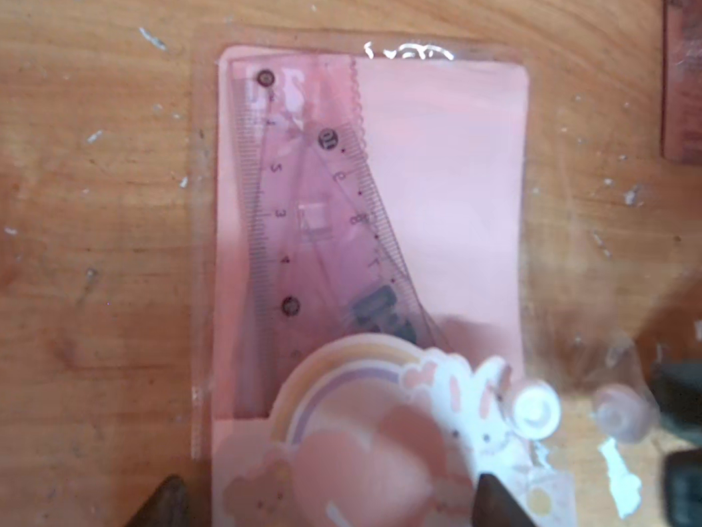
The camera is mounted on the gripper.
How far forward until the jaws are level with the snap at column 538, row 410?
roughly 0.013 meters

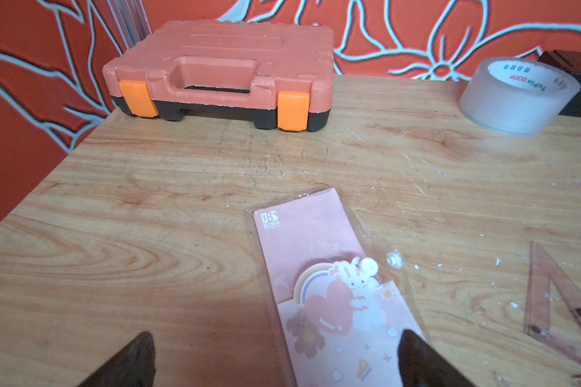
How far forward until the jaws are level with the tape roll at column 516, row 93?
roughly 0.222 meters

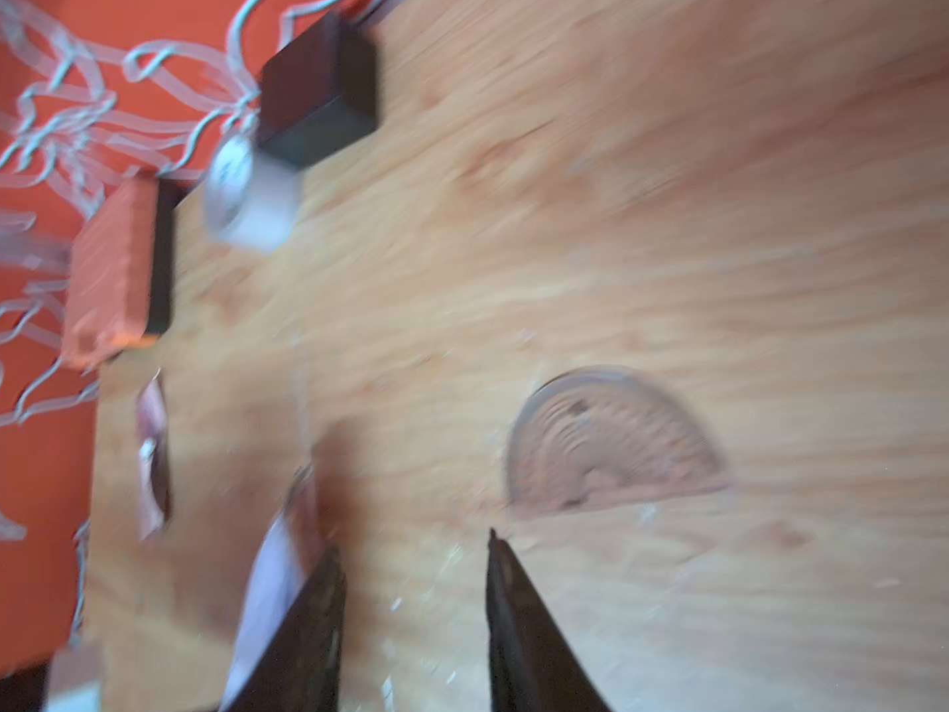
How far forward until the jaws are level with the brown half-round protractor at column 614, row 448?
roughly 0.095 meters

